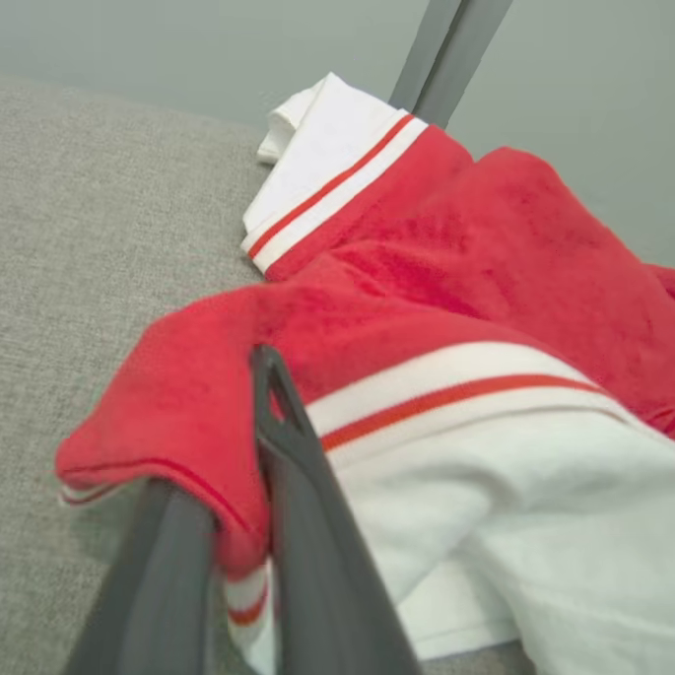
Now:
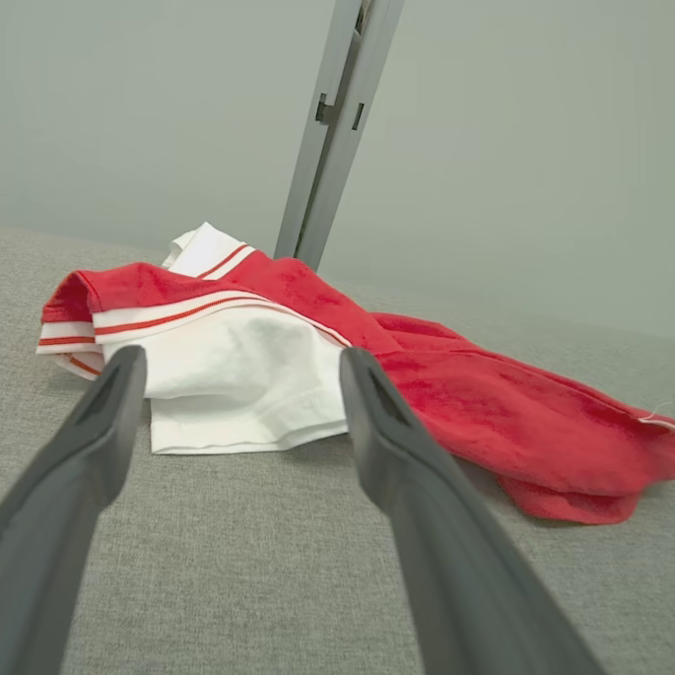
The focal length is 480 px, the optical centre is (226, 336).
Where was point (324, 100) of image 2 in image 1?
out of view
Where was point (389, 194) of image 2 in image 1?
[560, 53]
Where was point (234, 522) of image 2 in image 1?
out of view
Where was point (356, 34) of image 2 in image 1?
out of view
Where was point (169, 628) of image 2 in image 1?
out of view
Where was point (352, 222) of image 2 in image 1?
[497, 91]
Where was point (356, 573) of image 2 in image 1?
out of view
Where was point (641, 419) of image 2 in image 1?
out of view
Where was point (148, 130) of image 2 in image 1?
out of view
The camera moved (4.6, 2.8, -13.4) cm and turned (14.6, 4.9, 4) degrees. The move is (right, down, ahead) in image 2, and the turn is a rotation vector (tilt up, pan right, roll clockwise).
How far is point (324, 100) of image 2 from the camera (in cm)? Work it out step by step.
In image 1: out of view, so can't triangulate
Depth by eye ≈ 64.5 cm
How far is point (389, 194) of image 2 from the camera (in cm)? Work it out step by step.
In image 1: (560, 53)
Lens distortion: too large to triangulate
Depth by eye ≈ 72.0 cm
